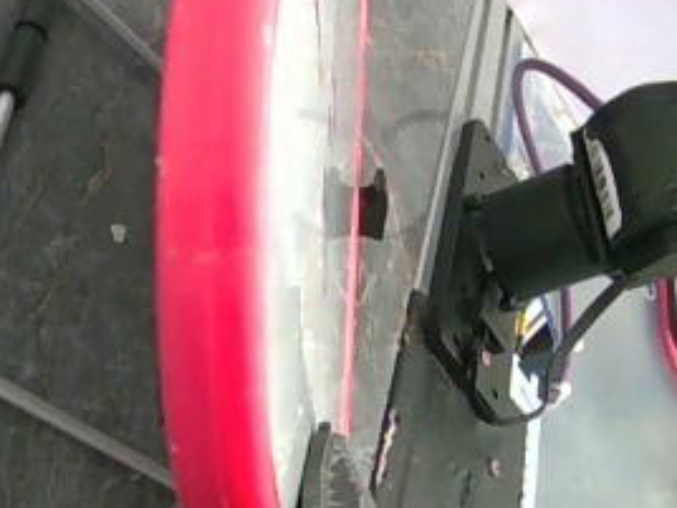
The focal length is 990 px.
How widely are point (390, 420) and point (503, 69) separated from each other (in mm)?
388

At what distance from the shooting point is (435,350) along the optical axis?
48.1 cm

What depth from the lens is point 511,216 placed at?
0.526 metres

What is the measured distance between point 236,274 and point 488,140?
1.900ft

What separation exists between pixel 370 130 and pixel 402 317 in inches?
4.01

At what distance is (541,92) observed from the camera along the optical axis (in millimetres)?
797

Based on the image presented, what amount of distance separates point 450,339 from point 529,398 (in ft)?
0.278

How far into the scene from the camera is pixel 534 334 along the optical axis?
0.578 m

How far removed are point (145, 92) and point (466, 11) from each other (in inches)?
15.73

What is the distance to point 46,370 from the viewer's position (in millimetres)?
273

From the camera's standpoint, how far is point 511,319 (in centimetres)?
54.2

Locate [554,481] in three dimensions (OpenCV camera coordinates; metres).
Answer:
(0.122, 0.129, 0.557)

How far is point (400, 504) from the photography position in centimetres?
40.7

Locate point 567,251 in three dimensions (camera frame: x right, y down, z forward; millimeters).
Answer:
(116, -1, 513)

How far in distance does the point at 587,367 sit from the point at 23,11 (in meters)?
0.472

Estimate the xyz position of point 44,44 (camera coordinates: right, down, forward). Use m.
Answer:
(-0.094, -0.066, 0.316)

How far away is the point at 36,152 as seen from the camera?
30.0 centimetres

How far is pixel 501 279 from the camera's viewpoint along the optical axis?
1.751 ft
